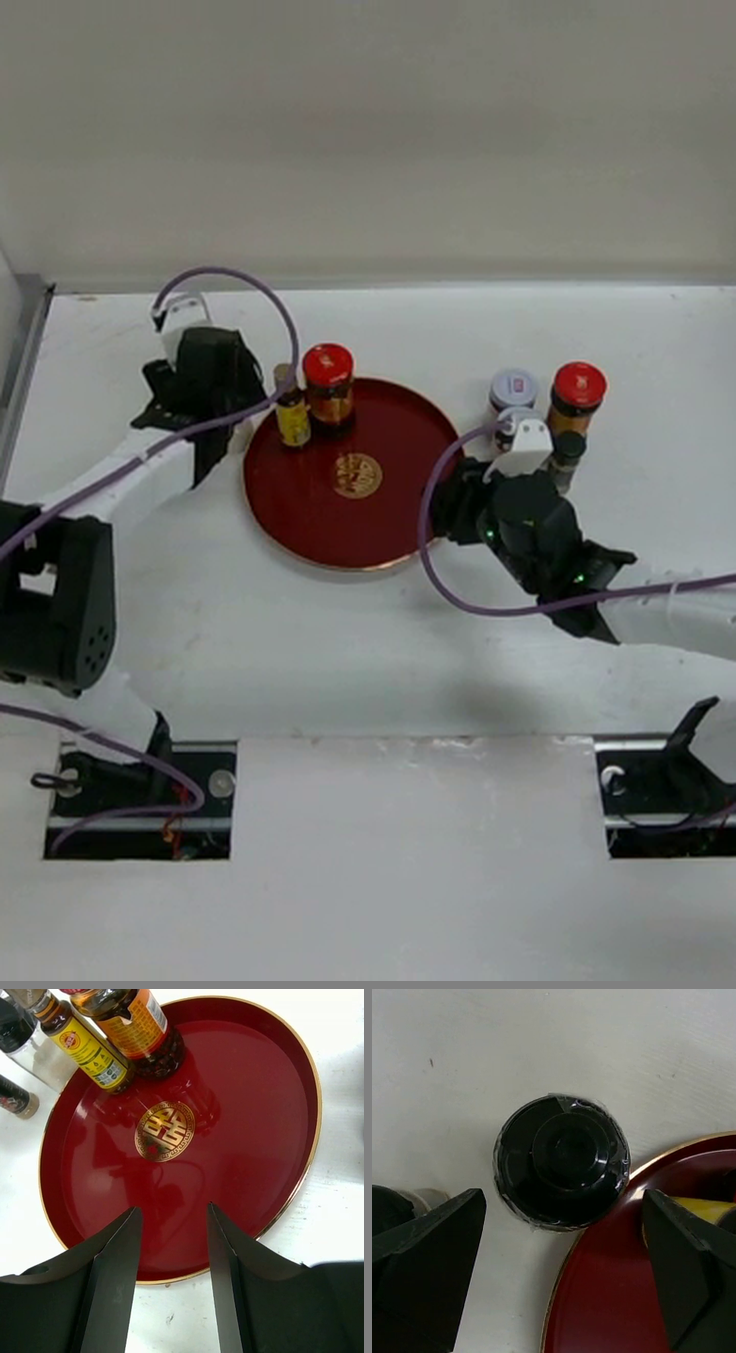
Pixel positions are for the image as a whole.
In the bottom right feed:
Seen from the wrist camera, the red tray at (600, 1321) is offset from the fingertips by 2.3cm right.
